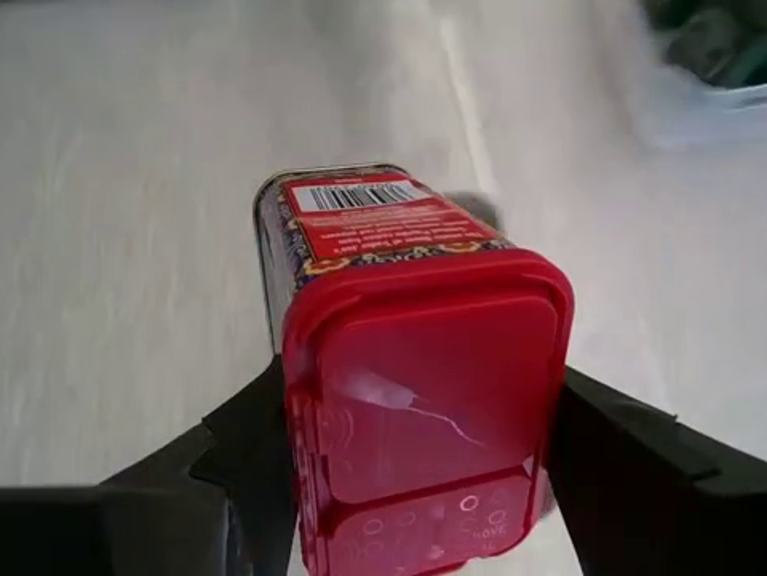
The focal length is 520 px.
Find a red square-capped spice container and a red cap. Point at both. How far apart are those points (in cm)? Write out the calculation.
Red square-capped spice container: pixel (414, 320), depth ≈ 7.6 cm
Red cap: pixel (320, 399), depth ≈ 7.8 cm
Difference in the image plane ≈ 1.8 cm
Depth difference = 7.8 - 7.6 = 0.2 cm
Straight-line distance = √(difference in the image plane² + depth difference²) = √(1.8² + 0.2²) = 1.8 cm
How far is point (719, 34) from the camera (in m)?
0.369
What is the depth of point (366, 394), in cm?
7.9
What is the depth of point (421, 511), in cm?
9.0
